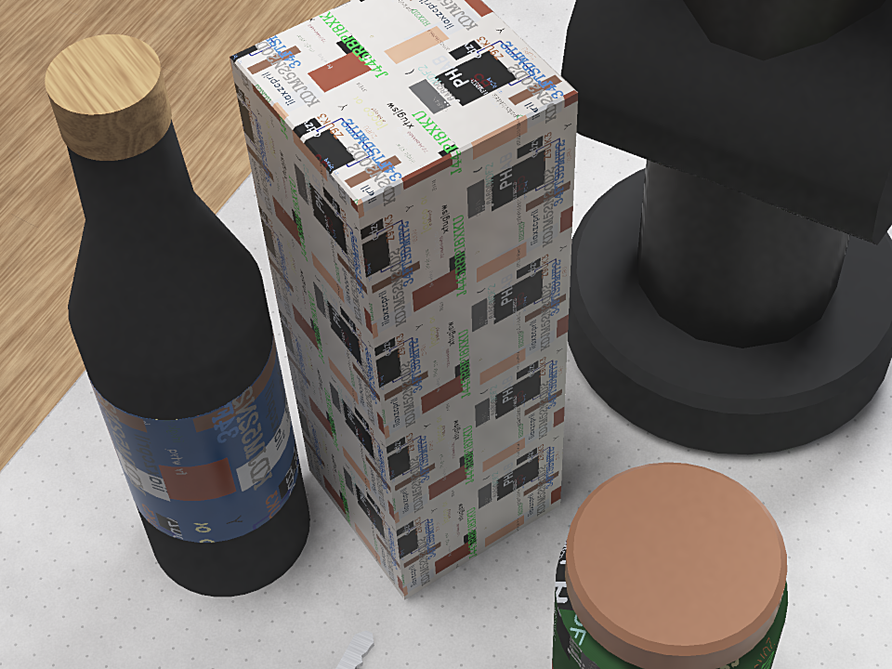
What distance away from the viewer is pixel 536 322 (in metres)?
0.49

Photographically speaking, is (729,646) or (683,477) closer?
(729,646)

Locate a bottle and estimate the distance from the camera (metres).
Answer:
(175, 334), 0.459 metres

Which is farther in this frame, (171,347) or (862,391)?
(862,391)

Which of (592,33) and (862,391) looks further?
(862,391)

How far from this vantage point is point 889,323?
1.958 feet

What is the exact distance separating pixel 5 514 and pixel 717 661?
300 mm

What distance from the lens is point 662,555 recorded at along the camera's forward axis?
432 mm

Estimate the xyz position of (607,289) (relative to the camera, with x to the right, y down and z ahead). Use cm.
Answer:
(6.2, -1.7, 61.2)

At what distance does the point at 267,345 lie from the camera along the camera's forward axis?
494 mm

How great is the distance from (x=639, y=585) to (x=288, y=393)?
0.780ft

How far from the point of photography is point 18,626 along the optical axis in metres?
0.57

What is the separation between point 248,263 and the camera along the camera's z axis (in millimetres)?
480

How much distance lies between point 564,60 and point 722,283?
110mm

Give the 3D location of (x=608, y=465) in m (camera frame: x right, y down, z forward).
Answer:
(0.062, 0.050, 0.604)

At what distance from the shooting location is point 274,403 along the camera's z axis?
0.51 metres

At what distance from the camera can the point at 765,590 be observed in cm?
42.5

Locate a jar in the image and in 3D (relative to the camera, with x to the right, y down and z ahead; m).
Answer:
(670, 575), at (0.061, 0.065, 0.429)

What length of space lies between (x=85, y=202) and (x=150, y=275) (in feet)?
0.09
